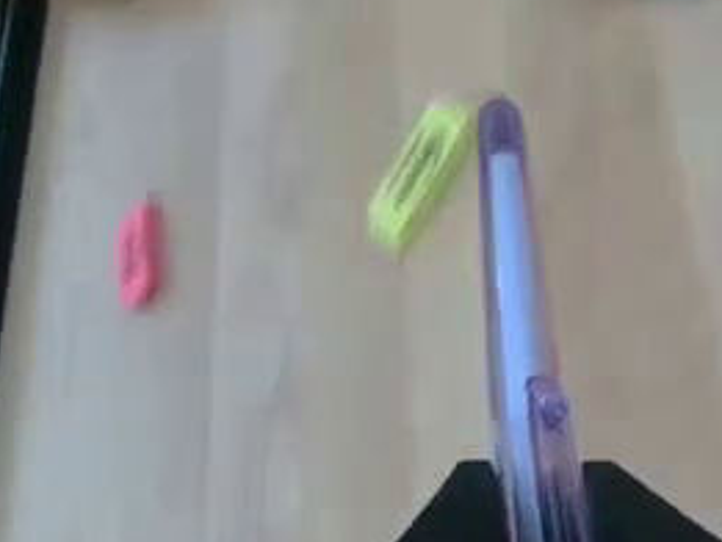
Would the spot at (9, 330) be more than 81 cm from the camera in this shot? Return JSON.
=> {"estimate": false}
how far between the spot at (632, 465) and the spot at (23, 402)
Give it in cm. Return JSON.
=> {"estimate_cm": 30.7}
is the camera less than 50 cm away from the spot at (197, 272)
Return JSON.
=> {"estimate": true}
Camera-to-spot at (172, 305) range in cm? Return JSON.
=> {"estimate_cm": 37.5}
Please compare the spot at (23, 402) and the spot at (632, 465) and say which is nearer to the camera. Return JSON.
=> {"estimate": "spot at (632, 465)"}
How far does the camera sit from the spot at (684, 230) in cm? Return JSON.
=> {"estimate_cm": 23.0}
